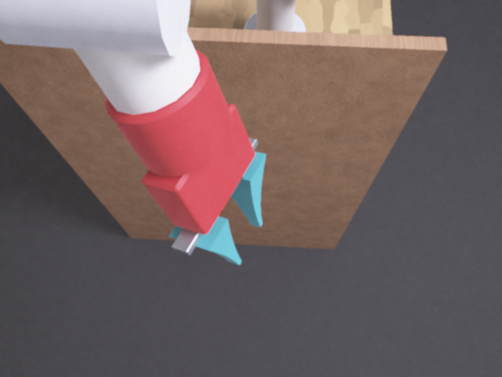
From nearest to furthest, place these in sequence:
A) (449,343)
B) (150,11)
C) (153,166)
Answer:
(150,11)
(153,166)
(449,343)

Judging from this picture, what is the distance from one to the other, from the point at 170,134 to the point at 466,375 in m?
1.293

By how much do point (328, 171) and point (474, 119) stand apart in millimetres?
921

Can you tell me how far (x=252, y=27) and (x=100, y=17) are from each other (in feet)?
1.941

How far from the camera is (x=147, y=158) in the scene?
11.63 inches

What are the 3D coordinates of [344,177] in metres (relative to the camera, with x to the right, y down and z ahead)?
(0.187, -0.021, 0.933)

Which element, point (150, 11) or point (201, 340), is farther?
point (201, 340)

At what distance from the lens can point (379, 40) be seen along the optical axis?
1.906 feet

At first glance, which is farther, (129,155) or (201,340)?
(201,340)

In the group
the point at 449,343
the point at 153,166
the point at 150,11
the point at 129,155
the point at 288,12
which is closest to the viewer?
the point at 150,11

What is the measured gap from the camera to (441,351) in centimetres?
129.1

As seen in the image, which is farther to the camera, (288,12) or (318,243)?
(318,243)

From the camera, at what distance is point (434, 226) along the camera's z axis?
1431 mm

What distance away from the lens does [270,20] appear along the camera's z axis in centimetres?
70.7

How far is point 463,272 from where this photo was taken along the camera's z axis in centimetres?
137.5

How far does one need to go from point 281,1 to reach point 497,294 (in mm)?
1113

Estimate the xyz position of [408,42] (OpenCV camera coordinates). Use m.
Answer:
(0.195, -0.181, 0.579)

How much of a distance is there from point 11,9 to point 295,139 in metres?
0.619

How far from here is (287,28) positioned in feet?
2.392

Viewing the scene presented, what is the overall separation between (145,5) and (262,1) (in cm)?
52.0

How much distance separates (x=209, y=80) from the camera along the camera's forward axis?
0.278m

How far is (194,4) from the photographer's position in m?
0.832

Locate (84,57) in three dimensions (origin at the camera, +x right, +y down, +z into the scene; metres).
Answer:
(-0.087, -0.068, 0.244)
